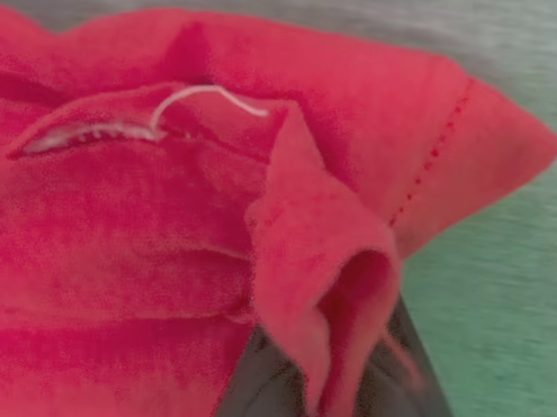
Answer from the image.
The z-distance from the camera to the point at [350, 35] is 98 mm.
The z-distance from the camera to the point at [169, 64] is 99 mm.
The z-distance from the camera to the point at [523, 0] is 93 mm.
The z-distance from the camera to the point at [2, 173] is 107 mm.
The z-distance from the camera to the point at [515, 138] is 93 mm.
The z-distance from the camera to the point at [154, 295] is 108 mm.
